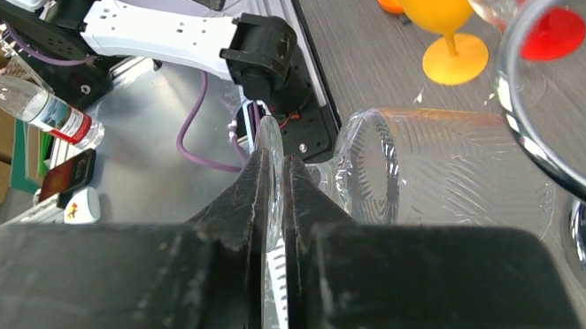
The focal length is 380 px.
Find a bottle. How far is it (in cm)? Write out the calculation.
Pixel: (18, 95)
Endpoints: (28, 122), (44, 89)
Size in pixels = sqrt((44 - 28)^2 + (122 - 89)^2) = 37 px
Physical size: about 6.1 cm
Distance from the camera = focal length * physical size / size in pixels = 380 * 6.1 / 37 = 62.6 cm
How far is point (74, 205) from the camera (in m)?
0.634
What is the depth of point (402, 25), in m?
0.530
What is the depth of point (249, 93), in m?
0.471
